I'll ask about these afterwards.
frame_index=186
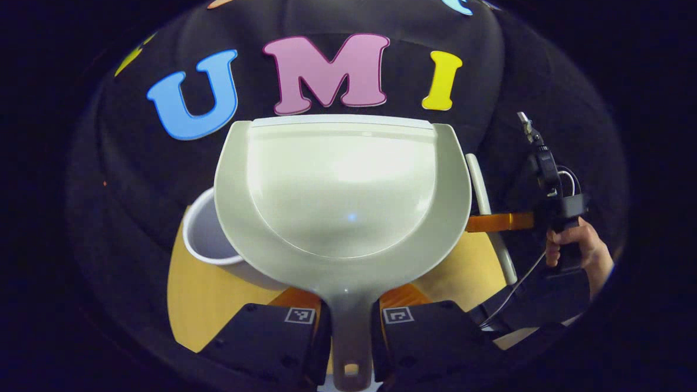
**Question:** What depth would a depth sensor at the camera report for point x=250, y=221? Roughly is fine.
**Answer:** 0.13 metres.

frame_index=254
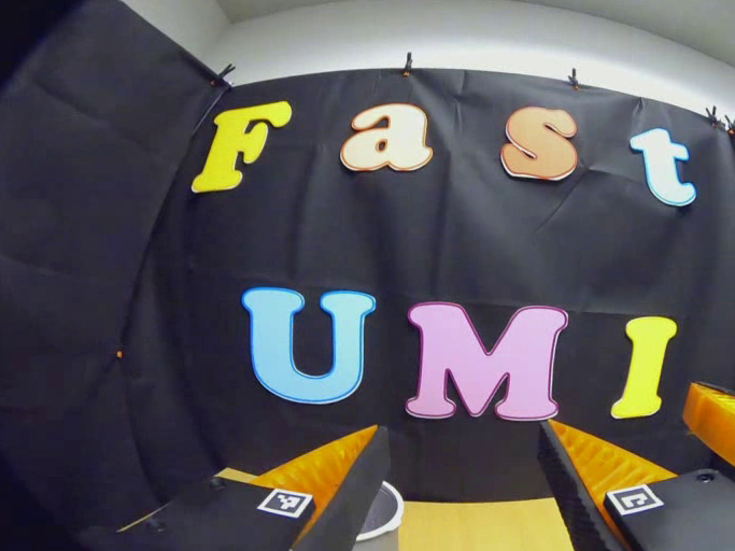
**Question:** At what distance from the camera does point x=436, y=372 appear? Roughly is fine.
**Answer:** 0.39 metres.

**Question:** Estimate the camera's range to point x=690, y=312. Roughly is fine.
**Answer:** 0.31 metres.

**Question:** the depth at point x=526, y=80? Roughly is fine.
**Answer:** 0.39 metres.

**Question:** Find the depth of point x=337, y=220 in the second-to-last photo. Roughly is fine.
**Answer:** 0.15 metres.

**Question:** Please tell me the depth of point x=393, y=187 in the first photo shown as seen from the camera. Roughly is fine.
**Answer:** 0.15 metres.

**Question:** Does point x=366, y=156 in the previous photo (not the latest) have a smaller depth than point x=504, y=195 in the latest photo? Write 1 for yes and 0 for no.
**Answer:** 1

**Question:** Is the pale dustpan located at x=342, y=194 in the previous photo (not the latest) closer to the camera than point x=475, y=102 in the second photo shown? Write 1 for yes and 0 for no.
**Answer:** 1

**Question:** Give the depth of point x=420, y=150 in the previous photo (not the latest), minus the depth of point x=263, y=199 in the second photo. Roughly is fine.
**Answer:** -0.30 metres.

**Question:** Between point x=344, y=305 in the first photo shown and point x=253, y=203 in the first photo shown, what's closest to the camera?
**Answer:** Point x=344, y=305 in the first photo shown.

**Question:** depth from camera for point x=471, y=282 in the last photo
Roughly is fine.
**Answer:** 0.39 metres.

